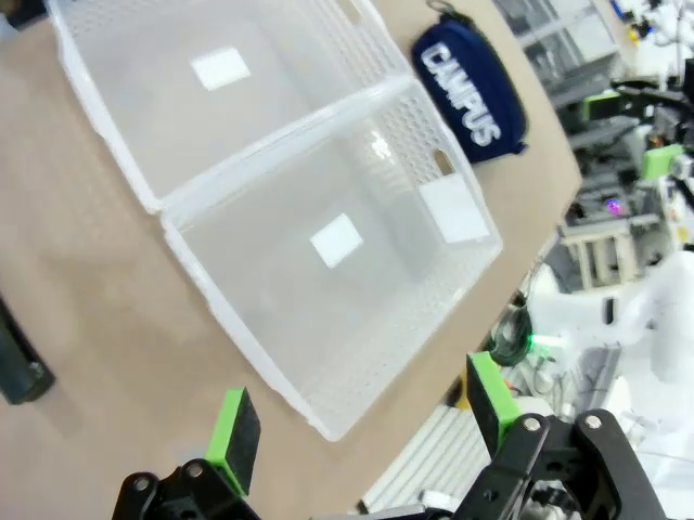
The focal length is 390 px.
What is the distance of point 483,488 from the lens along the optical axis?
70 mm

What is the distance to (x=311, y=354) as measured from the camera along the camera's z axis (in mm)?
363

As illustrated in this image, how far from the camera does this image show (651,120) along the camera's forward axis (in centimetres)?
25.9

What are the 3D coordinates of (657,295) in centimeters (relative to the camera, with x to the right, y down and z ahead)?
(53.9, 4.9, 53.3)

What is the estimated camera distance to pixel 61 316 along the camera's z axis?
244 mm

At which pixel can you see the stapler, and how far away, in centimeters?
(16,363), 18.4 centimeters

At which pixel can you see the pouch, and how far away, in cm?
[471, 92], 46.3 cm

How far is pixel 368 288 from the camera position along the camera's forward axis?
40.4cm

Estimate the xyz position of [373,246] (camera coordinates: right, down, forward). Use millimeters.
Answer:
(27, -22, 413)

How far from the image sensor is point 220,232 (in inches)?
12.75

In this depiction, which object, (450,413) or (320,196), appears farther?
(450,413)

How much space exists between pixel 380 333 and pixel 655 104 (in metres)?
0.347

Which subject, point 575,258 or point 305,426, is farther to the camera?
point 575,258

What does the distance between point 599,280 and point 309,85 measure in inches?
109.62

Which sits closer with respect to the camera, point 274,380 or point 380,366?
point 274,380

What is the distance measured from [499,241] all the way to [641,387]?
1689 mm

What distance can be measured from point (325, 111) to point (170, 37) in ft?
0.572

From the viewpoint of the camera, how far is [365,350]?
376mm

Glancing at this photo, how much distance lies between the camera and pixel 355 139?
0.412 m
